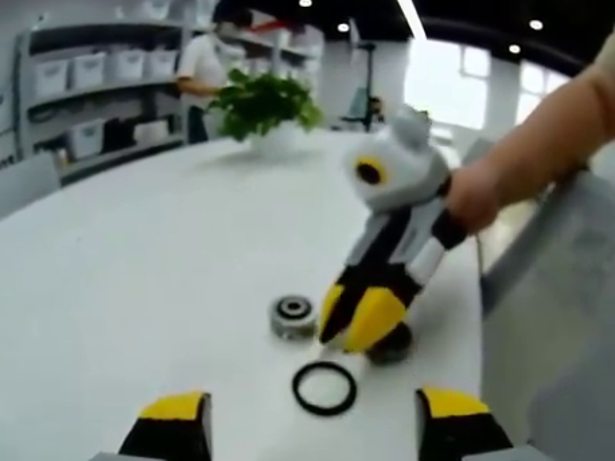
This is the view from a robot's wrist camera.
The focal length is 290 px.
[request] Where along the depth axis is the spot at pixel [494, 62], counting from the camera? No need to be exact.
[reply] Its depth is about 3.52 m.
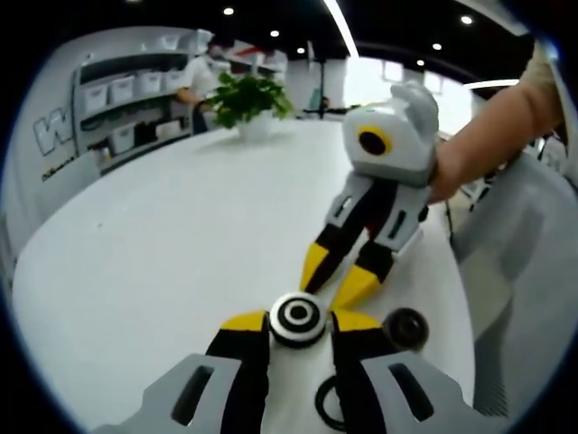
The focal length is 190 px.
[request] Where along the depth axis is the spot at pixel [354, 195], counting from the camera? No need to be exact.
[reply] Its depth is about 0.17 m.
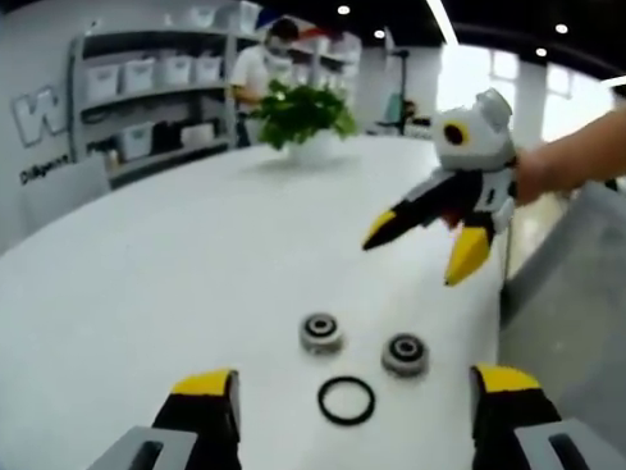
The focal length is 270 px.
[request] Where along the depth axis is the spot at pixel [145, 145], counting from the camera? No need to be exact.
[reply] Its depth is about 1.89 m.
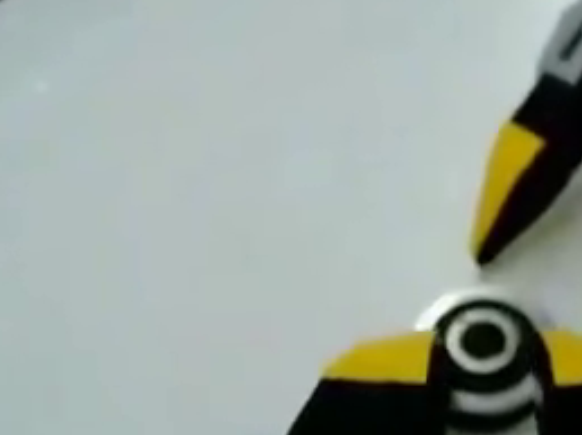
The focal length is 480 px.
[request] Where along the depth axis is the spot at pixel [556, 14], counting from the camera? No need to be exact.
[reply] Its depth is about 0.26 m.
